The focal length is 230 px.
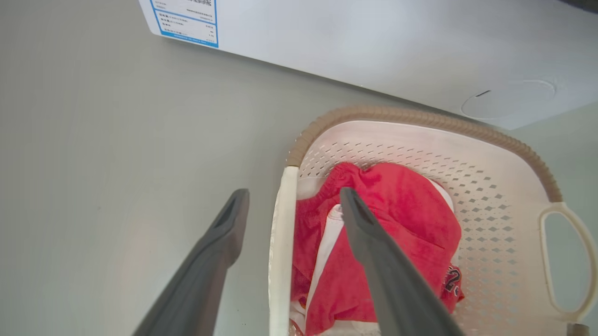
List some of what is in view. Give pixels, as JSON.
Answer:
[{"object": "blue label", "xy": [187, 21]}]

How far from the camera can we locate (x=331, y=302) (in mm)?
217
